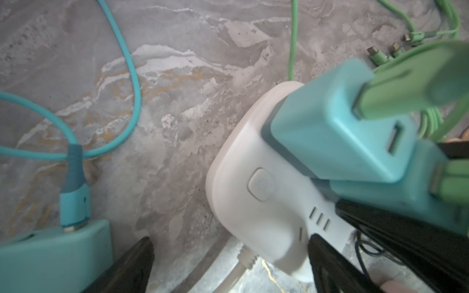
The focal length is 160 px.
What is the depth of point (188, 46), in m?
0.12
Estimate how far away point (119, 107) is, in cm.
10.1
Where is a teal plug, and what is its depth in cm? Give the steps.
Position in the image: (75, 208)
Endpoints: (72, 144), (75, 227)
Span in the image = √((75 - 72)² + (227 - 144)²) = 83 px
Physical span ≈ 3.8 cm
Distance = focal length · physical span / span in the image = 160 · 3.8 / 83 = 7.3 cm
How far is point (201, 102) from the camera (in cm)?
11.6
